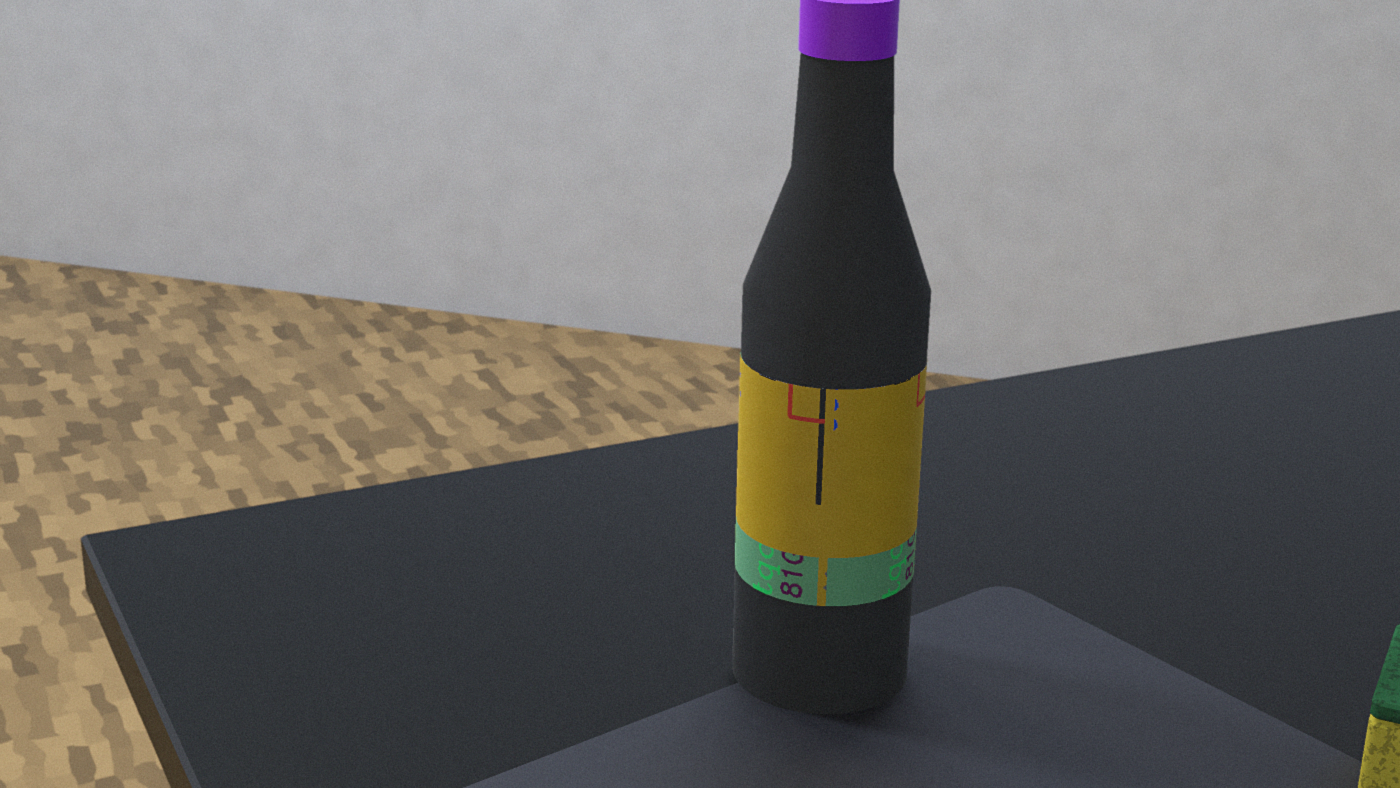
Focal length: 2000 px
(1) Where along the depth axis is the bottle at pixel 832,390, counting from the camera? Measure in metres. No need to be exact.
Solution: 0.6
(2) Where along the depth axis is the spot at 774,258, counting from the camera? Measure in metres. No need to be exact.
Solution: 0.6
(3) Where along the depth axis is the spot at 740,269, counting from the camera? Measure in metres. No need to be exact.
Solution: 3.4
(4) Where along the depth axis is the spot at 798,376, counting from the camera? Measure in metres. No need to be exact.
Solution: 0.6
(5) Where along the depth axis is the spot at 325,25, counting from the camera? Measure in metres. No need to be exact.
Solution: 3.4
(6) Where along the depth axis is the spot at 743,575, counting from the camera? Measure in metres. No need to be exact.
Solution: 0.7
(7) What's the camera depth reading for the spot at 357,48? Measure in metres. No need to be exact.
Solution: 3.4
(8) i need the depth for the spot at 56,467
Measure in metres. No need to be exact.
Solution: 2.9
